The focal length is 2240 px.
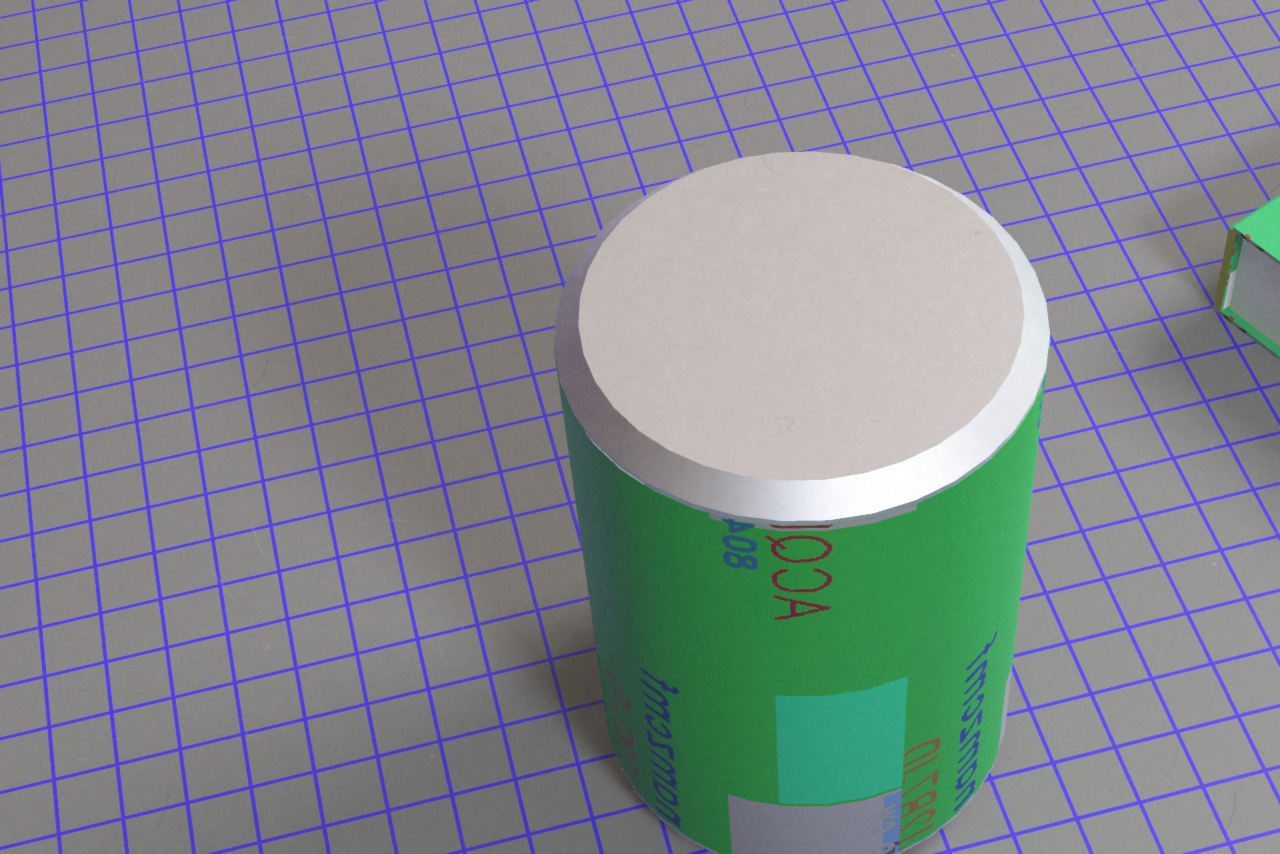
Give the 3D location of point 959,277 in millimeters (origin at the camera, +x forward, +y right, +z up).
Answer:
(335, 48, 22)

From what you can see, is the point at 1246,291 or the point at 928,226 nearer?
the point at 928,226

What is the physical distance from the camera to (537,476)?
0.457 m

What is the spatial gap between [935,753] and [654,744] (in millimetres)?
47

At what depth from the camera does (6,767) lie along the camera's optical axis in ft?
1.380

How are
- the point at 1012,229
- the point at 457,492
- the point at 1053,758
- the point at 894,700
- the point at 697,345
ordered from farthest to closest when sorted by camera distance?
1. the point at 1012,229
2. the point at 457,492
3. the point at 1053,758
4. the point at 894,700
5. the point at 697,345

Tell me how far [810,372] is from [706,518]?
2.7 centimetres

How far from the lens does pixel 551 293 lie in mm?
489

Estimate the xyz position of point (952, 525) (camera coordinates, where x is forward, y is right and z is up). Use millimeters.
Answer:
(324, 45, -14)

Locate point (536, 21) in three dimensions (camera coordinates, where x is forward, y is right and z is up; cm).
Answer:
(54.6, -2.5, 9.9)

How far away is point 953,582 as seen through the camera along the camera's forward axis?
336 millimetres

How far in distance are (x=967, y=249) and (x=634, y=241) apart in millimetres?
51

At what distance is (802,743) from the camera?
358 millimetres

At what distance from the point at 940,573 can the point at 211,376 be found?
204 mm

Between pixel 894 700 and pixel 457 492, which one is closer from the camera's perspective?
pixel 894 700

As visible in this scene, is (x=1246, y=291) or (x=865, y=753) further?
(x=1246, y=291)

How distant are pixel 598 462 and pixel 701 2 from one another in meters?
0.245

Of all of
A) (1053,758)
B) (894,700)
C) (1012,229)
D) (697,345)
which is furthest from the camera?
(1012,229)

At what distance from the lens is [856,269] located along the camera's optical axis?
0.337 metres

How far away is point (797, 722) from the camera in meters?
0.354

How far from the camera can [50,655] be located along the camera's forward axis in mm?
436

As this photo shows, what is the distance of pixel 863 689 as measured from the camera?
348 millimetres

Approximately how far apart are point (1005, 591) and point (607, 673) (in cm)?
7.1
